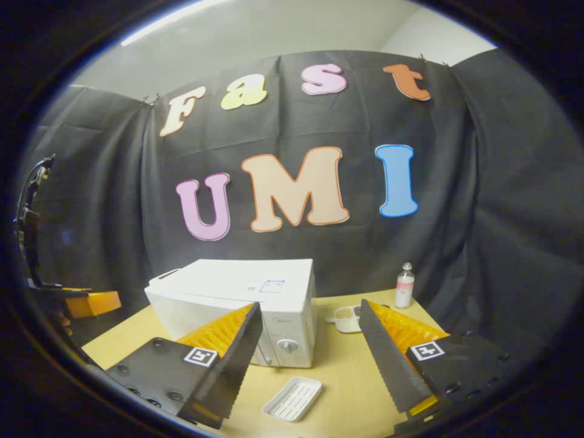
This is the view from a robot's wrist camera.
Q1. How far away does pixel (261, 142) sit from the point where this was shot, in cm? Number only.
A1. 67

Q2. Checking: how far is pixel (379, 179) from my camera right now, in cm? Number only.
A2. 63

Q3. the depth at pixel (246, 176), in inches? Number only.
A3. 27

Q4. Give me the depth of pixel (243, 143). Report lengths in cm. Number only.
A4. 68

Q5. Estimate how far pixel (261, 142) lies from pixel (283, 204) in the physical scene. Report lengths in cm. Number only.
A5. 28

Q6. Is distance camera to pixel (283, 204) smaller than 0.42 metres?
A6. Nope

